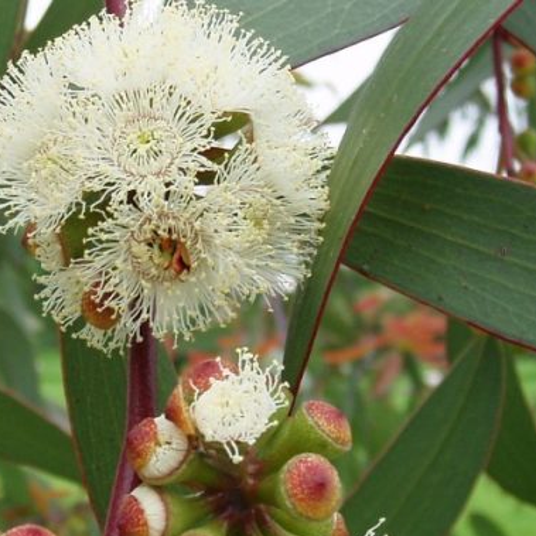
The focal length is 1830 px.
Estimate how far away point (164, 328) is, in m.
0.224
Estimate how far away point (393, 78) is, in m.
0.227
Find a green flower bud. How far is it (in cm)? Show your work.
Position in the image: (157, 516)
Edges: (118, 523), (205, 508)
Apparent span = √((205 − 118)² + (523 − 508)²) = 88 px
Physical span ≈ 1.0 cm
Depth = focal length × physical span ÷ apparent span = 1830 × 1.0 ÷ 88 = 20.8 cm
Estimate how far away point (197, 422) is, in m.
0.210
